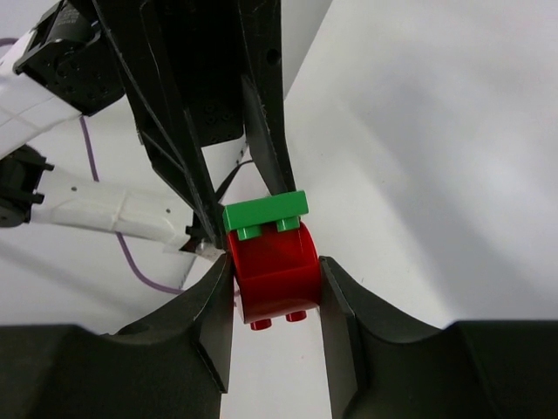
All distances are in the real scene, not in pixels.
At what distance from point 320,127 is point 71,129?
0.551 meters

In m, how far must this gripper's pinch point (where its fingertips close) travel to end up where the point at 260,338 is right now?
0.480

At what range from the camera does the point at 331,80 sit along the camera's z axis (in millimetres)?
550

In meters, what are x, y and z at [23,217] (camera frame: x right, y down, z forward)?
(-0.307, 0.005, 0.397)

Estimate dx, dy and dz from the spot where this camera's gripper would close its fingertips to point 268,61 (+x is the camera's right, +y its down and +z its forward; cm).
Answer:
(-0.5, -9.4, 1.3)

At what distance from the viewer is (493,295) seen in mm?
273

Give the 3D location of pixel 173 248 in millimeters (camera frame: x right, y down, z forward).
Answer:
(-165, 51, 505)

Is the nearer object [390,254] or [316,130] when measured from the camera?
[390,254]

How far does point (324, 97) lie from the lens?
1.838 ft

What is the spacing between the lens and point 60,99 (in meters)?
0.260

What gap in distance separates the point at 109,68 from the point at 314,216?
0.347 metres

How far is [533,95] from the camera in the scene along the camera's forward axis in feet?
0.902

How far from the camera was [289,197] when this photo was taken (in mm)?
133

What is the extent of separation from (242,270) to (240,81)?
0.112 meters

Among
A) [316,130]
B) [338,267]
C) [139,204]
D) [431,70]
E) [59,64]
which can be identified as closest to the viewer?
[338,267]

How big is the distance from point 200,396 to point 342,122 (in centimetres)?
47.4

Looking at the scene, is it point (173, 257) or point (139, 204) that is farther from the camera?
point (173, 257)

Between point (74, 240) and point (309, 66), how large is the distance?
800 mm

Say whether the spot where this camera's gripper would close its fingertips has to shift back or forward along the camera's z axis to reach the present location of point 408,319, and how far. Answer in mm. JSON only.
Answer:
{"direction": "back", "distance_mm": 67}

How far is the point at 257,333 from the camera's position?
0.599 m

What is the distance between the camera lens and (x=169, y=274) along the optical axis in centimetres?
109.5

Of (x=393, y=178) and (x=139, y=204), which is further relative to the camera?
(x=139, y=204)

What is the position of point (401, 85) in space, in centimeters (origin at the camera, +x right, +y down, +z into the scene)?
(13.9, -15.3, 40.9)

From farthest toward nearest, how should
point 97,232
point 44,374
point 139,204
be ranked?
point 97,232 → point 139,204 → point 44,374

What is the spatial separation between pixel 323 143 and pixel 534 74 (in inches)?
11.65

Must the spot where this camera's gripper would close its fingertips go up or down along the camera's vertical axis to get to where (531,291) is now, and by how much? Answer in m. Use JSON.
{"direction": "down", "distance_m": 0.035}

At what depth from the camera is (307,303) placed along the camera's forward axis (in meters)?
0.134
